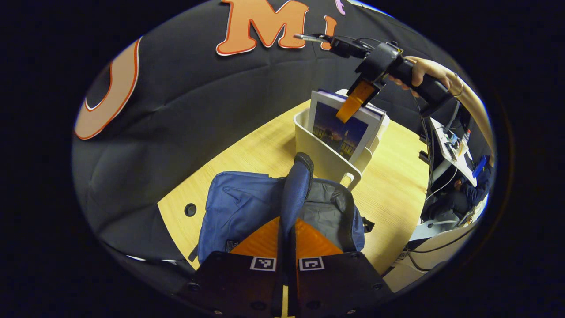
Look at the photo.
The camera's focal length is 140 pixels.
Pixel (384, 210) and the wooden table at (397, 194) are nine centimetres apart.
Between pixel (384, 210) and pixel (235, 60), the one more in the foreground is pixel (235, 60).
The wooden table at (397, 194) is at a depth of thirty-six centimetres.
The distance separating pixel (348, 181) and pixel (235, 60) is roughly fifty-three centimetres.
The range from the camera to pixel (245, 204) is thirty-one centimetres.
